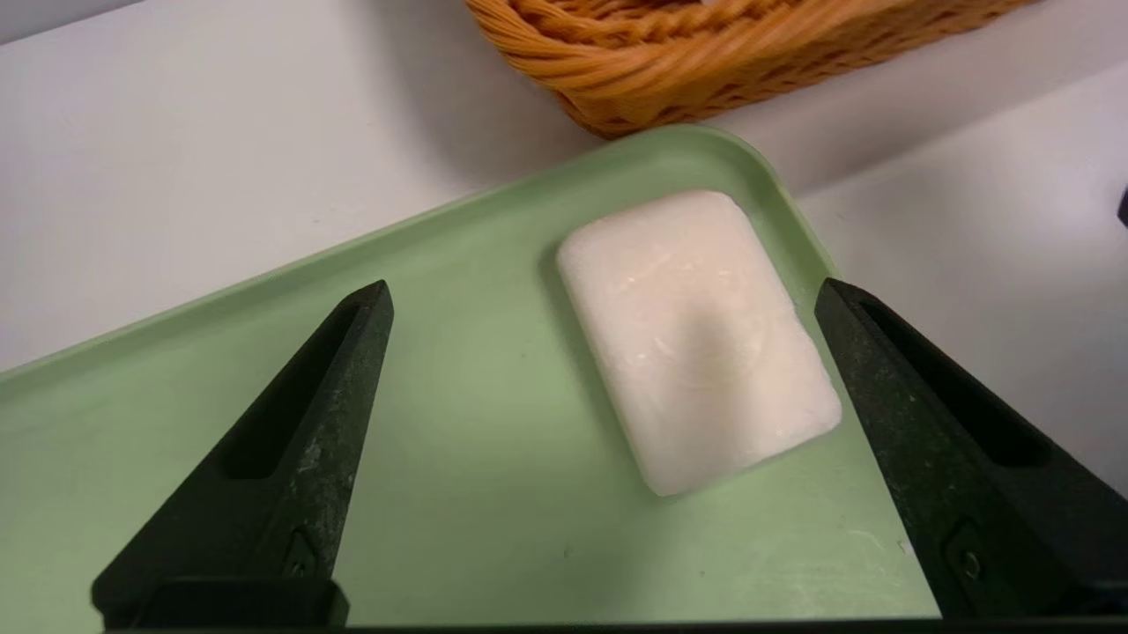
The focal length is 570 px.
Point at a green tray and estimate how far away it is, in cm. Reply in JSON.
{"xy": [458, 493], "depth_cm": 18.1}
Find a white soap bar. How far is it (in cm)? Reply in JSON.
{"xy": [696, 338], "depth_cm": 16.6}
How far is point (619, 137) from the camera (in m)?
0.22
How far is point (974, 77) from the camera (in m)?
0.23
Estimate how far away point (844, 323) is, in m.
0.11
